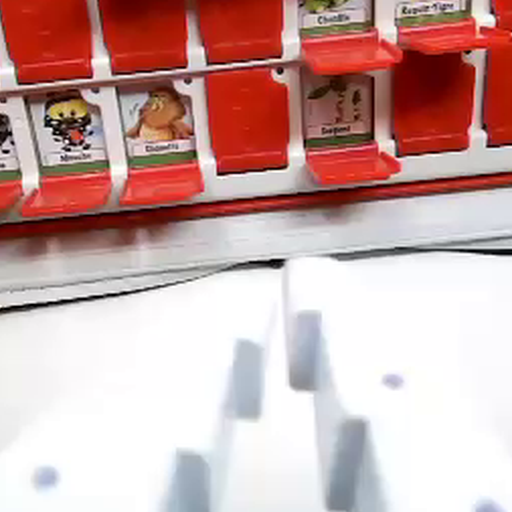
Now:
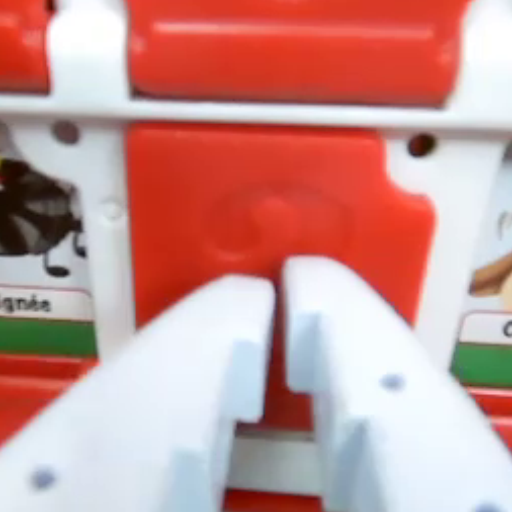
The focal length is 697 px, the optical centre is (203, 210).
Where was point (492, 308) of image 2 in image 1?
[138, 145]
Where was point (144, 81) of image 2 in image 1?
[20, 82]
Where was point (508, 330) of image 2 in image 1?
[145, 152]
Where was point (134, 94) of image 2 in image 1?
[19, 86]
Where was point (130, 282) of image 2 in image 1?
[26, 146]
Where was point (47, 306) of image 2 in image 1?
[3, 166]
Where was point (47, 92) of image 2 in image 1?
out of view
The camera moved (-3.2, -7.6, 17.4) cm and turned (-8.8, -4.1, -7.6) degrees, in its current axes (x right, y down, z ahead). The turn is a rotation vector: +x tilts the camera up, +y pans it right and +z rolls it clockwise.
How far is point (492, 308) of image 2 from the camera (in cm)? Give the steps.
Same point in image 1: (138, 145)
Lens distortion: small
Without the rotation = (138, 145) rotated by (8.8, 4.1, 7.6) degrees = (204, 30)
Parallax in x = 204 - 492 = -288 px
Pixels from centre = 204 - 203 = 1 px
Depth = (focal length * move right - pixels from centre * move ahead) / parallax = (697 * (-3.2) - 1 * 17.4) / (-288) = (-2230.4 - 17.4) / (-288) = -2247.8 / (-288) = 7.8 cm
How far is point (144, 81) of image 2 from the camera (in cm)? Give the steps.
Same point in image 1: (20, 82)
Lens distortion: small
Without the rotation = (20, 82) rotated by (8.8, 4.1, 7.6) degrees = (92, -50)
Parallax in y = -50 - 81 = -131 px
Pixels from centre = -50 - 210 = -260 px
Depth = (focal length * move down - pixels from centre * move ahead) / parallax = (697 * (-7.6) - (-260) * 17.4) / (-131) = (-5297.2 - (-4524)) / (-131) = -773.2 / (-131) = 5.9 cm
